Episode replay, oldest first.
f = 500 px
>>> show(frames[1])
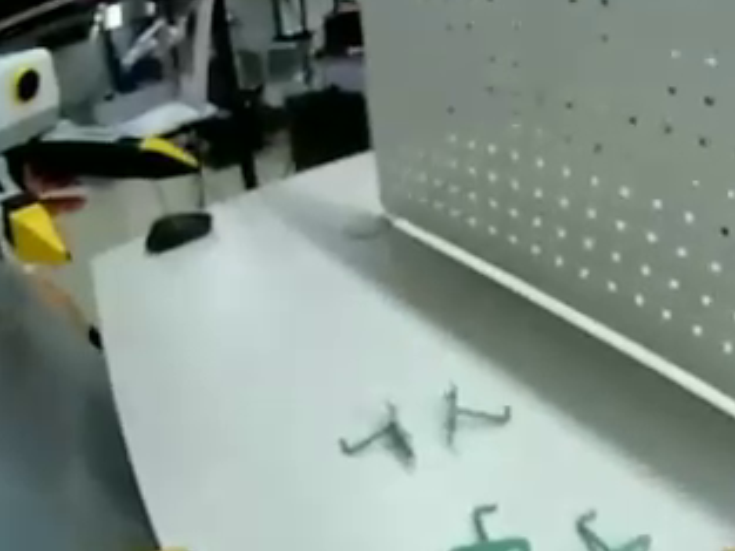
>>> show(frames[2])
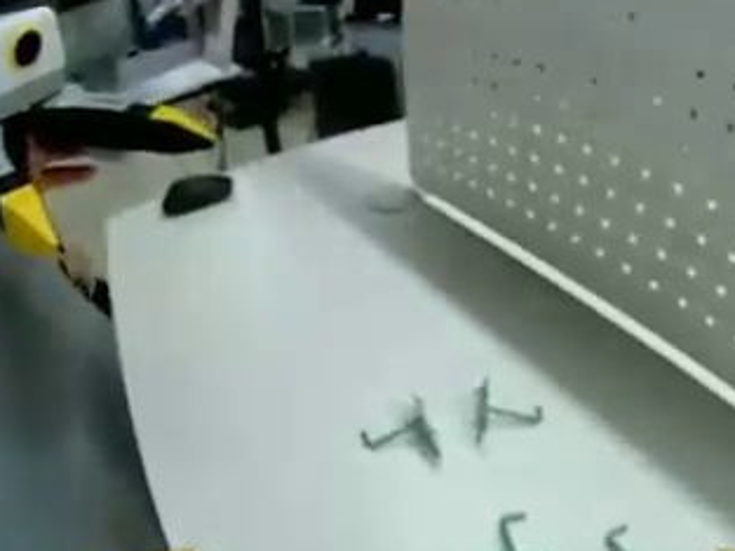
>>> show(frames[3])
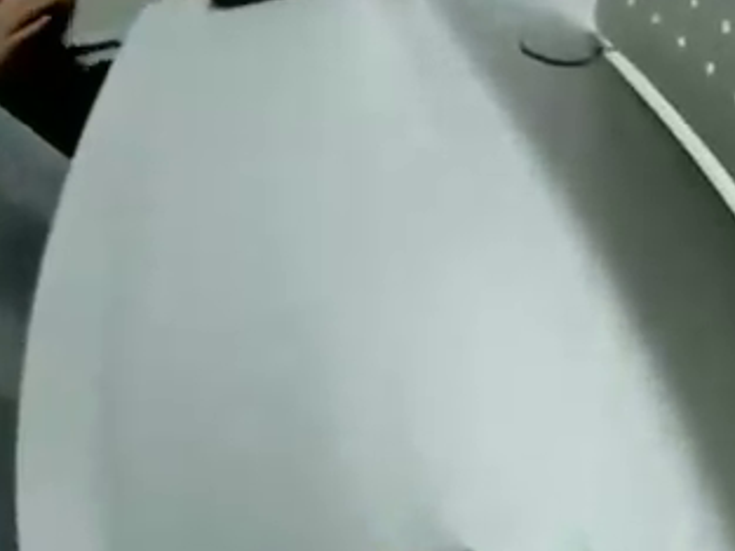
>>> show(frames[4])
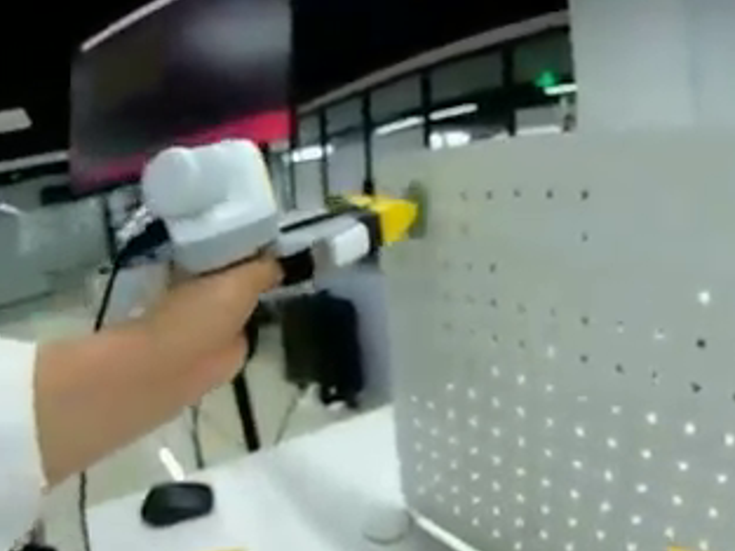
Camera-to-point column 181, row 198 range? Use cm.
approx. 26.1 centimeters
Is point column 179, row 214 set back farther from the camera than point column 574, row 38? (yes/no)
no
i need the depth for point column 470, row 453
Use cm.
approx. 38.9 centimeters
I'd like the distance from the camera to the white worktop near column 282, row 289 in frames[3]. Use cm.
approx. 19.6 centimeters
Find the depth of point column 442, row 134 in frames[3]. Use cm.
approx. 24.0 centimeters
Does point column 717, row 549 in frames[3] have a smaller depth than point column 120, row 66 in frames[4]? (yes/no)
yes
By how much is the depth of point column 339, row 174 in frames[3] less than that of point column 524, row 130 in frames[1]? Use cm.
12.6 centimeters
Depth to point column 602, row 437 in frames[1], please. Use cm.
approx. 27.8 centimeters
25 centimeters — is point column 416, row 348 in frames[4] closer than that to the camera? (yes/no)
no
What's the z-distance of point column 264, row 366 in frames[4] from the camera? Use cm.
approx. 366.2 centimeters
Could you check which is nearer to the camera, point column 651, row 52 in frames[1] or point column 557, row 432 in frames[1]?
point column 651, row 52 in frames[1]
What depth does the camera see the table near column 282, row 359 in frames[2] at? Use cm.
approx. 36.2 centimeters
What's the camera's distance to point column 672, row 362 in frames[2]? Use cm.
approx. 30.7 centimeters
